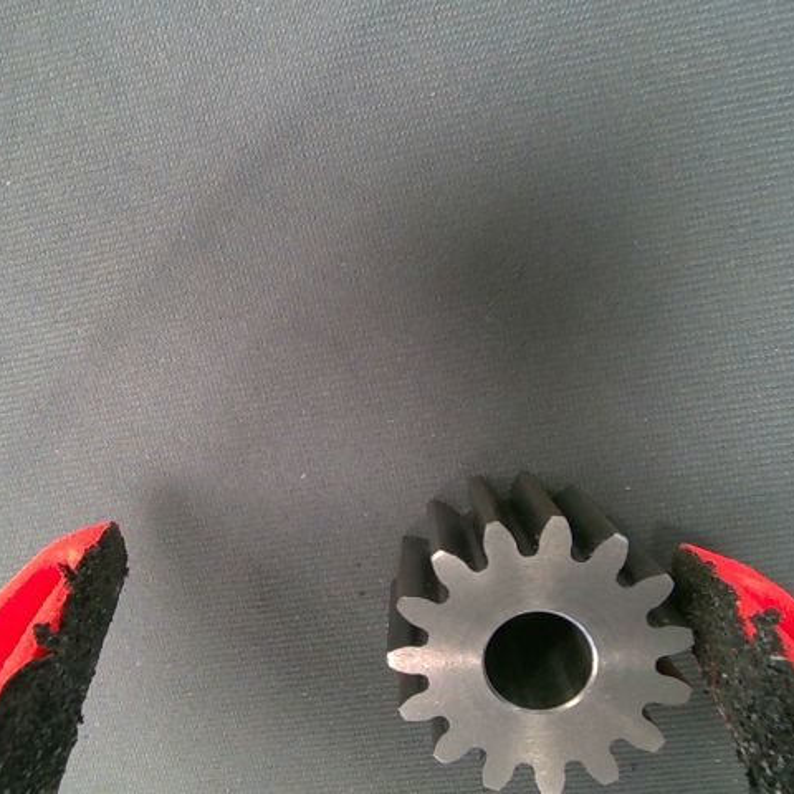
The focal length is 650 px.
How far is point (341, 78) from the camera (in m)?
0.100
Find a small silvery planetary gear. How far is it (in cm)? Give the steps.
Location: (528, 649)
Edges: (391, 623), (688, 645)
Apparent size = sqrt((688 - 391)**2 + (645 - 623)**2) = 298 px
Physical size ~ 4.0 cm
Distance = focal length * physical size / apparent size = 650 * 4.0 / 298 = 8.7 cm
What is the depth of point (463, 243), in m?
0.103
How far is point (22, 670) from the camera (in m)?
0.068
